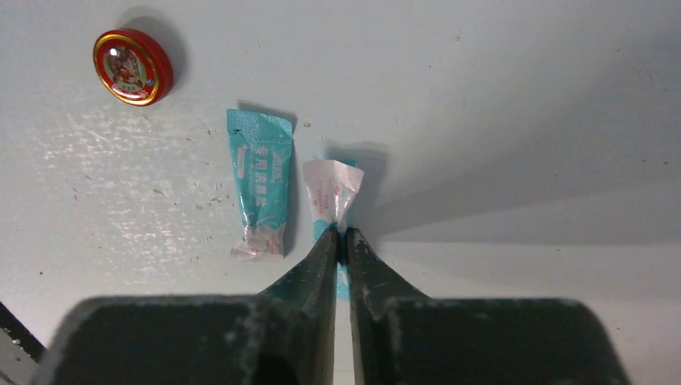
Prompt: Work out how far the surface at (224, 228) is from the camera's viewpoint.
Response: 16.2 cm.

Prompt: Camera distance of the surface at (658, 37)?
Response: 9.7 cm.

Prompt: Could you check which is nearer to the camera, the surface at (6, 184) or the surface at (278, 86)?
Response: The surface at (278, 86).

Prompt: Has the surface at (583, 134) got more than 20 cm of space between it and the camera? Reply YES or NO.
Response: NO.

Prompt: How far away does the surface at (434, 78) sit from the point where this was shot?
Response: 11.2 cm.

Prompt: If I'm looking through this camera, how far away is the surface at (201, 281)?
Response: 18.5 cm.

